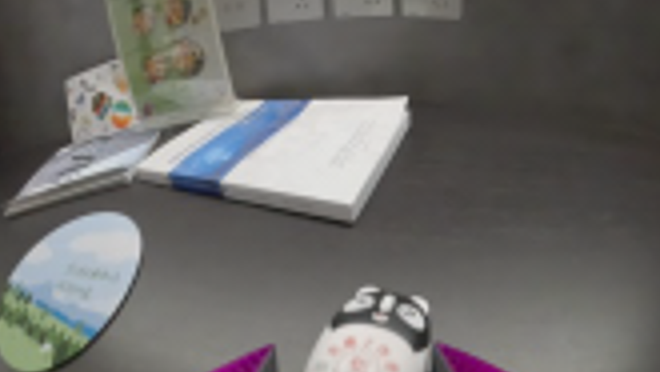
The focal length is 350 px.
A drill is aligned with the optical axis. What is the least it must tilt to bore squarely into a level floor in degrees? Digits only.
58

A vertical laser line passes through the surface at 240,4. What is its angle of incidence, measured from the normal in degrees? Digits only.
90

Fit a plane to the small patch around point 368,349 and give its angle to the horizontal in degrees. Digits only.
1

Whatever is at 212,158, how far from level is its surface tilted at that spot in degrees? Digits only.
2

